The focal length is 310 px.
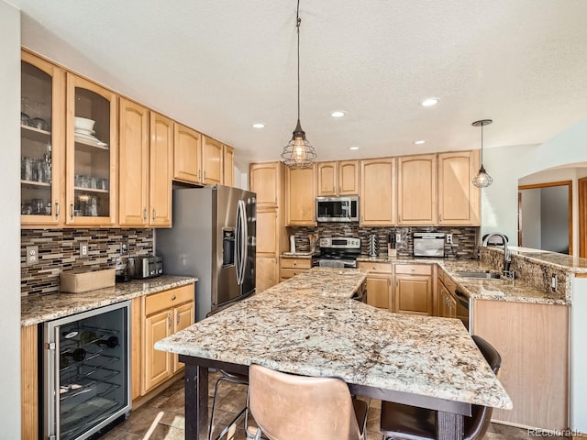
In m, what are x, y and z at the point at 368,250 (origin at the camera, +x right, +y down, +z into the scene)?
(1.16, 0.48, 4.81)

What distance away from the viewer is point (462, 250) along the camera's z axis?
4.42m

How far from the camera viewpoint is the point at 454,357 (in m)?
1.13

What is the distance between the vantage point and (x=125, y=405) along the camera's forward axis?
2146 millimetres

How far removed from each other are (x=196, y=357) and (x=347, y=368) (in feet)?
1.97

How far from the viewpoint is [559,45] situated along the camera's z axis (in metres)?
1.69

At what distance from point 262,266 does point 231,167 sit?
1662mm

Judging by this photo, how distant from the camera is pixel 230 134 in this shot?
11.0 feet

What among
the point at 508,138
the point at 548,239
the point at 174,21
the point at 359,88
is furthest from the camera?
the point at 548,239

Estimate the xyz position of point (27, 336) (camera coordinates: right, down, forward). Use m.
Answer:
(-1.37, 0.60, 1.59)

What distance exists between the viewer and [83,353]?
1.96m

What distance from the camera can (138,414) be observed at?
2.23m

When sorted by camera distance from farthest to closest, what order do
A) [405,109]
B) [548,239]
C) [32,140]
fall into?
[548,239], [405,109], [32,140]

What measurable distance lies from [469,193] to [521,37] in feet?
9.22

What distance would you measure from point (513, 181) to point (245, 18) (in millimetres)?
3911

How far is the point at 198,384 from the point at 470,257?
4.22m

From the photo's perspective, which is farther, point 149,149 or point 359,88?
point 149,149

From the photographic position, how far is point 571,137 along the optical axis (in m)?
3.25

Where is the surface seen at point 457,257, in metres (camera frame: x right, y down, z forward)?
(2.33, 0.53, 4.39)

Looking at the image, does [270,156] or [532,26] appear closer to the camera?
[532,26]

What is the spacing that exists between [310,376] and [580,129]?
384 centimetres

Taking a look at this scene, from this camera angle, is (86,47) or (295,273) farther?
(295,273)

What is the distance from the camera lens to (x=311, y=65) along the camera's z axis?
191cm
